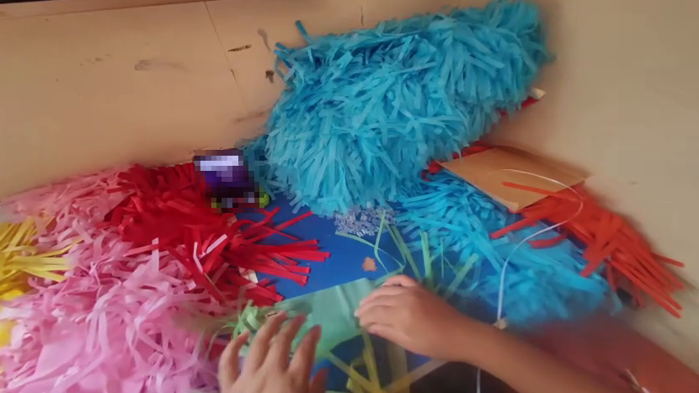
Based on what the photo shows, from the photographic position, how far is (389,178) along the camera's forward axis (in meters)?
0.523

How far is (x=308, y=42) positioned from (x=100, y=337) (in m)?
0.629

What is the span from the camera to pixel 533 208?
511 mm

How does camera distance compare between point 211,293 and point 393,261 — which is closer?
point 211,293

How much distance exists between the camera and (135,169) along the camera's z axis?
0.500 meters

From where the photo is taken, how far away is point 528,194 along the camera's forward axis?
0.499 m

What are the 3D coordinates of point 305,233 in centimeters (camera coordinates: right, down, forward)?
(-8.0, 8.3, 48.8)

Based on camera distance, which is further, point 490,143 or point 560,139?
point 490,143

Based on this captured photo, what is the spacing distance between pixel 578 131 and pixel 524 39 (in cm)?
23.6

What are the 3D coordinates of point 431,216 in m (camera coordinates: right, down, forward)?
(0.144, 0.043, 0.511)

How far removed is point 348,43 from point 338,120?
16.8 cm

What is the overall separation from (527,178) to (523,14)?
370mm

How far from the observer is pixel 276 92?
50.6 centimetres

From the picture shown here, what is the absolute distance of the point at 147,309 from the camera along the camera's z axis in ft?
1.119

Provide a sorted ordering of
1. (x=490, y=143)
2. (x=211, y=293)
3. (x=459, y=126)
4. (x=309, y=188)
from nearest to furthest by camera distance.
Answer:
1. (x=211, y=293)
2. (x=459, y=126)
3. (x=309, y=188)
4. (x=490, y=143)

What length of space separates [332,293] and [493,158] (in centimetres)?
47.3

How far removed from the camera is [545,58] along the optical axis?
1.386ft

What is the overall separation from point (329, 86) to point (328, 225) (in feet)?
1.073

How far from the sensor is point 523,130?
1.778ft

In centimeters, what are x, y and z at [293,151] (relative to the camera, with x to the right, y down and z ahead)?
(-10.8, -11.3, 48.2)

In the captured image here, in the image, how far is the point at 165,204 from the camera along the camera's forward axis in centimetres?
43.2

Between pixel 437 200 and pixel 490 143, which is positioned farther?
pixel 490 143

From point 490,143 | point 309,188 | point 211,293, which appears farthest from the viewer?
point 490,143
